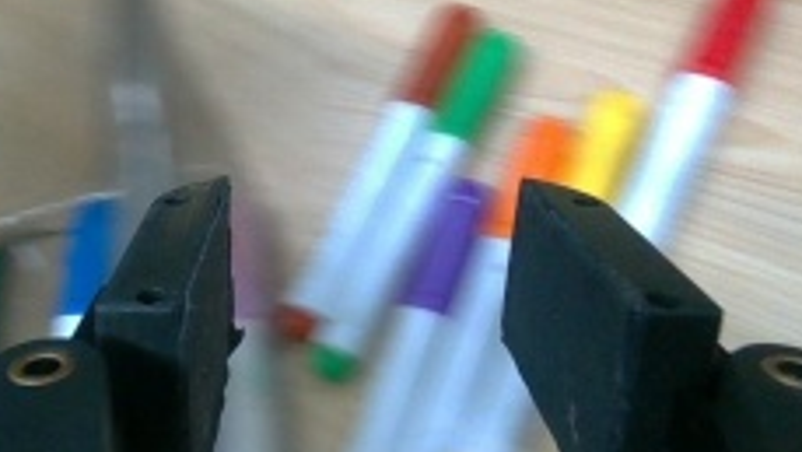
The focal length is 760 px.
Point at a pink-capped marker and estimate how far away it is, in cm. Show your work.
Position in the image: (698, 99)
Endpoints: (668, 91), (725, 116)
Span in pixels = sqrt((725 - 668)**2 + (116 - 91)**2) = 62 px
Physical span ~ 1.9 cm
Distance = focal length * physical span / span in pixels = 760 * 1.9 / 62 = 23.3 cm
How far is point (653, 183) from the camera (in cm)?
22.8
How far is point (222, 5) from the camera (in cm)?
33.4
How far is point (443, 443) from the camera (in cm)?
21.5
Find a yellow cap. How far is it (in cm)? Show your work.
Position in the image: (614, 110)
Endpoints: (578, 134), (631, 151)
Span in pixels = sqrt((631 - 578)**2 + (151 - 134)**2) = 56 px
Physical span ~ 1.7 cm
Distance = focal length * physical span / span in pixels = 760 * 1.7 / 56 = 23.1 cm
